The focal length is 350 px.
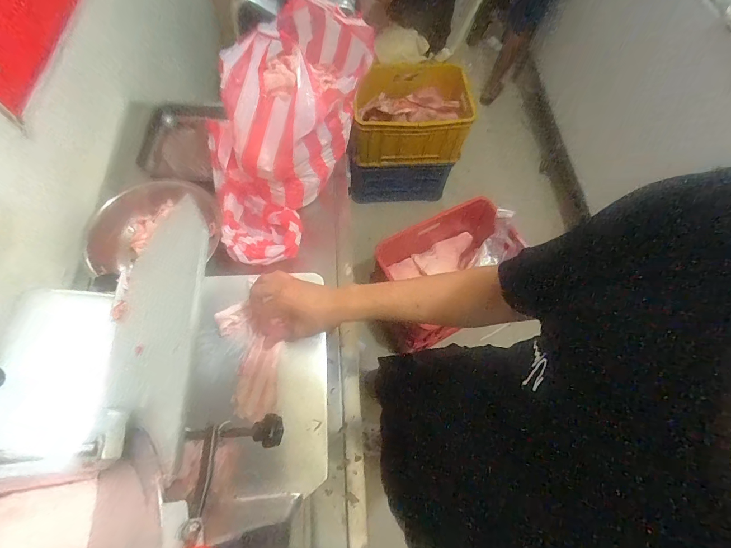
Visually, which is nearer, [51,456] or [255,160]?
[51,456]

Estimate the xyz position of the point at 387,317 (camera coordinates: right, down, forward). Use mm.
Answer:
(35, 67, 540)

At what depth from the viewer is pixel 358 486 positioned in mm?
693

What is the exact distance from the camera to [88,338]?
0.538 metres

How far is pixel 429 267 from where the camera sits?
1.441m

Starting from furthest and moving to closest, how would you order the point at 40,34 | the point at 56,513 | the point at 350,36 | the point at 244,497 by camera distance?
the point at 40,34 > the point at 350,36 > the point at 244,497 > the point at 56,513

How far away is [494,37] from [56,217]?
2420 mm

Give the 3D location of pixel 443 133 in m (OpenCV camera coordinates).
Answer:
(0.325, -0.581, 1.457)

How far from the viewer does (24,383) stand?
0.483 meters

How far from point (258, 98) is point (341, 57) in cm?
26.0

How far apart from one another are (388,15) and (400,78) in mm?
379

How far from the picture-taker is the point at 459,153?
5.202 feet

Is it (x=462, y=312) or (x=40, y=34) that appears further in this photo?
(x=40, y=34)

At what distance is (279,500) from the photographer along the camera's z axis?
0.491 metres

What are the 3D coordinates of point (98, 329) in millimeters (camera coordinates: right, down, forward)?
(-416, 86, 547)

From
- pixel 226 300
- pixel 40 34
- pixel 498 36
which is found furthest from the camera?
pixel 498 36

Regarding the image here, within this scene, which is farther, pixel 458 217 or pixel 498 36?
pixel 498 36

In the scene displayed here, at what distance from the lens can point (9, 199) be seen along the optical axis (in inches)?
27.95

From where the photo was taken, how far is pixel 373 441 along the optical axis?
1.391 m

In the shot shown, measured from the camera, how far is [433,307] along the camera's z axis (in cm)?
52.4

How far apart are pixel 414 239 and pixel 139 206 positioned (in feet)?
3.195

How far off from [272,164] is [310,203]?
0.647 feet

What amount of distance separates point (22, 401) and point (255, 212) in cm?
57.9
